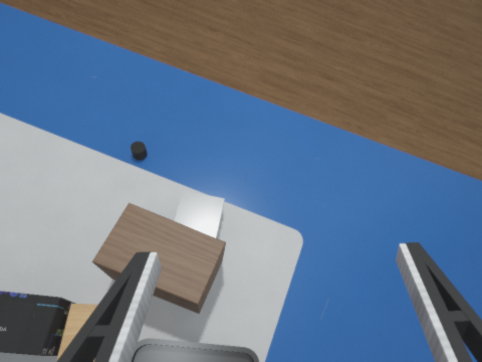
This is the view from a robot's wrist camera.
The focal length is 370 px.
**What is the separation between the fingertips and the block at pixel (x=175, y=250), in mm? Leave out the unit.**
224

**how far sideways is the block at pixel (x=200, y=212) from the tool tip
(in mm)**
left: 78

**How far in front of the tool tip does the cap at pixel (x=139, y=150) sit along the tool axis, ignoring sideways offset, in mm? Leave out the unit.**
286

**What's the forward offset of the block at pixel (x=200, y=212) from the fingertips along the tool axis, in mm? Leave out the unit.**
216

